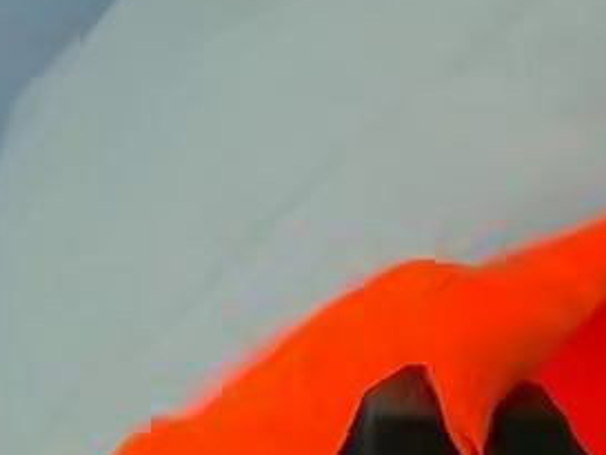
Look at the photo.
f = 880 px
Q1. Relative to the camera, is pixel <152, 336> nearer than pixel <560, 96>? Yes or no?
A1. no

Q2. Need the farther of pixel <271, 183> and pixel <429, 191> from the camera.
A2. pixel <271, 183>

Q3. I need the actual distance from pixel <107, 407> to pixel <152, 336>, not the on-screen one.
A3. 2.8 cm

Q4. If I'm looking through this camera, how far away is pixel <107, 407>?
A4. 29.4 cm

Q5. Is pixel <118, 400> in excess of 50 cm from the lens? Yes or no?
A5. no

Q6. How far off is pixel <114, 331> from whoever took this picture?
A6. 32.6 cm

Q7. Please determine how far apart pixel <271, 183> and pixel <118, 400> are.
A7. 8.9 cm

